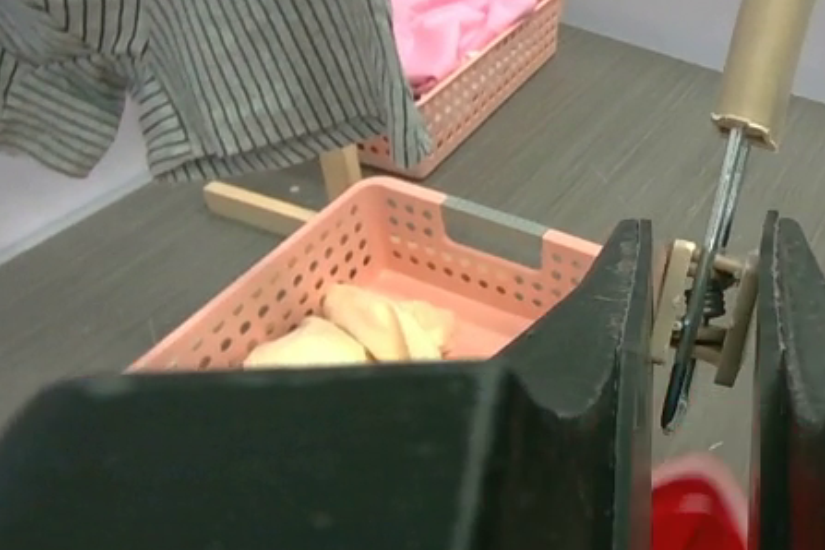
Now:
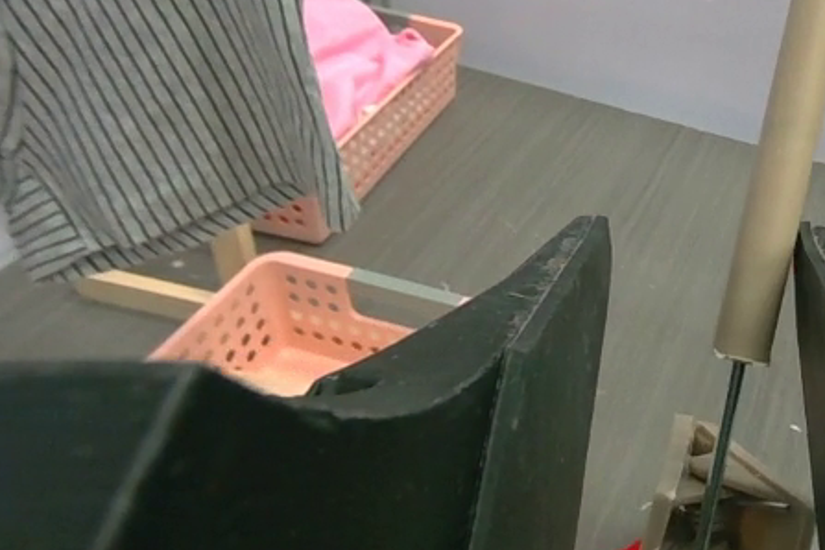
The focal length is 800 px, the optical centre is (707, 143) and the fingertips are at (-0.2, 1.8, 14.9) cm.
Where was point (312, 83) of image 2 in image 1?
[383, 12]
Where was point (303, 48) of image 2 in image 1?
out of view
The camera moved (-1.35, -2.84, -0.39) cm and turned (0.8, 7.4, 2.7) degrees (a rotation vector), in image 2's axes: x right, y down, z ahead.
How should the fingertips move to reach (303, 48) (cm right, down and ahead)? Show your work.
Match in image 1: out of view, so can't triangulate
Estimated depth ≈ 32.8 cm
Right of the camera = (x - centre x) × depth / focal length = (303 - 707) × 32.8 / 800 = -16.6 cm
Down from the camera = (y - centre y) × depth / focal length = (48 - 143) × 32.8 / 800 = -3.9 cm
From the fingertips = (right, down, depth) - fingertips = (-16.6, -3.9, 32.8) - (-0.2, 1.8, 14.9) = (-16.4, -5.7, 17.9) cm
Is that point where the fingertips would close? no
